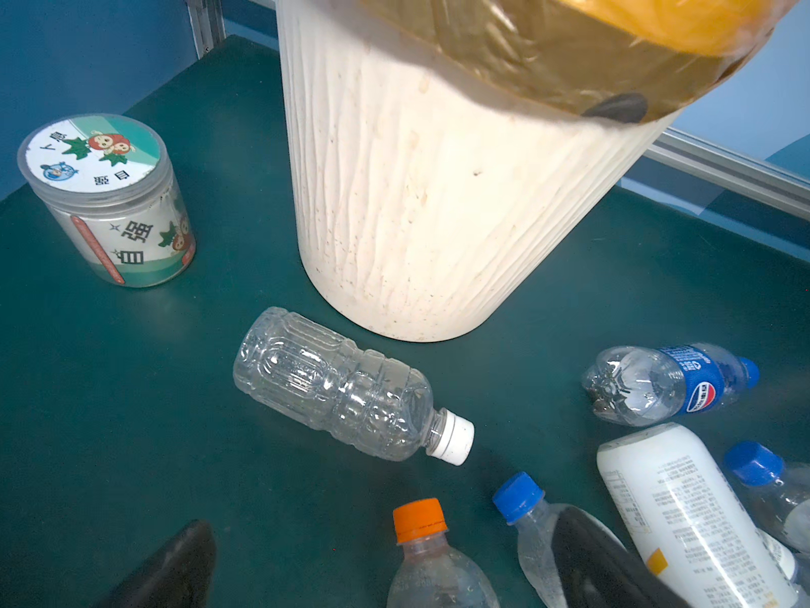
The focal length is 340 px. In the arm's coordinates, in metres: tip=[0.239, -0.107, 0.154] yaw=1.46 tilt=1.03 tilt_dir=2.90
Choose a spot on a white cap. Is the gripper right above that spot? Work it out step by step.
White cap: at (456, 431)
Where the gripper would land: (327, 536)
Offset right in the image: about 0.075 m
Offset up in the image: about 0.054 m
Image right, in the arm's axes = (cos(yaw), sin(yaw)) = (cos(1.46), sin(1.46)) = (0.111, 0.994)
Image up, in the arm's axes = (-sin(yaw), cos(yaw)) = (-0.994, 0.111)
Move = offset right * image right + offset up * image up = 0.075 * (0.111, 0.994) + 0.054 * (-0.994, 0.111) = (-0.045, 0.081) m
Target = tip + move = (0.239, -0.107) + (-0.045, 0.081) = (0.194, -0.026) m
Distance to move = sqrt((-0.045)^2 + 0.081^2) = 0.093 m
Lined up (within 0.02 m)? 0.093 >= 0.02, so no
